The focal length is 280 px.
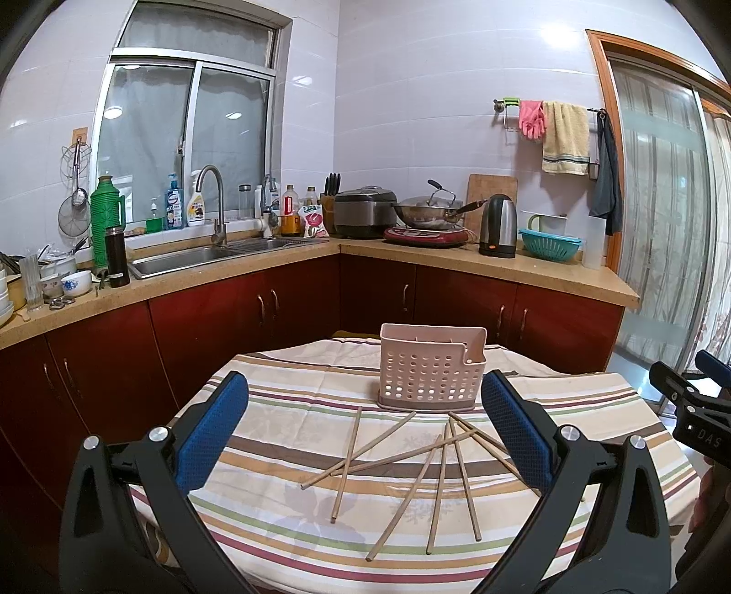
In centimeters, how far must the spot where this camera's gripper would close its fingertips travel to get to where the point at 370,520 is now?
27.9

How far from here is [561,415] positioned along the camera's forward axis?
414 millimetres

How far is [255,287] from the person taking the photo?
867 millimetres

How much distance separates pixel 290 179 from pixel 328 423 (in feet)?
4.842

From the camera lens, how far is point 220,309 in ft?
2.535

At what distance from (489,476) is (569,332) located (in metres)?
0.606

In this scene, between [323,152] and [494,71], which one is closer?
[494,71]

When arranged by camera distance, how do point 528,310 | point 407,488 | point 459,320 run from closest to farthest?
1. point 407,488
2. point 528,310
3. point 459,320

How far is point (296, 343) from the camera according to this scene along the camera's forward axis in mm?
1065

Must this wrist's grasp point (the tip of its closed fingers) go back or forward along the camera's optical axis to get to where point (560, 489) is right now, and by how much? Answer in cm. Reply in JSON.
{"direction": "back", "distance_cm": 8.5}

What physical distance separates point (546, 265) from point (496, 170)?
617mm

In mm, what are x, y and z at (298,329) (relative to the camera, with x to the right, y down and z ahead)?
(-261, 130, 1058)

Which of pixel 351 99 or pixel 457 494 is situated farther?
pixel 351 99

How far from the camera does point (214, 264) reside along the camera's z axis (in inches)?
30.49

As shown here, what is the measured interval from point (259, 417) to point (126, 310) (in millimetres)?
465

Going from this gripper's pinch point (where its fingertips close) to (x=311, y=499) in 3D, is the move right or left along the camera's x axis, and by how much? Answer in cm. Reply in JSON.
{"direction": "left", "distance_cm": 7.2}

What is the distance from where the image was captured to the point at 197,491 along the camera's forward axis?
0.878ft

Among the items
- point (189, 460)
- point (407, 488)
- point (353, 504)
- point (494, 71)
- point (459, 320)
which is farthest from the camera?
point (494, 71)

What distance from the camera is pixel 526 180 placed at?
111.6 centimetres

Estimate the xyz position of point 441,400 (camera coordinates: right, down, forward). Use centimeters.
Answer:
(13.3, 18.6, 46.3)

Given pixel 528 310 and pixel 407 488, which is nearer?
pixel 407 488

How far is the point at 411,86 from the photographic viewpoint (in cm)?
130.2

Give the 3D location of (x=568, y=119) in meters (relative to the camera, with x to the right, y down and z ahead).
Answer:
(0.896, -0.778, 0.815)

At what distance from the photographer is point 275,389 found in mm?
527

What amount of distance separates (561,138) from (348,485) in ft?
4.591

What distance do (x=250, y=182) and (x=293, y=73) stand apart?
2.533 ft

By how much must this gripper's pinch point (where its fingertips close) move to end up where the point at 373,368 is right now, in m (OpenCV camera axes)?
(0.016, 0.132, 0.497)
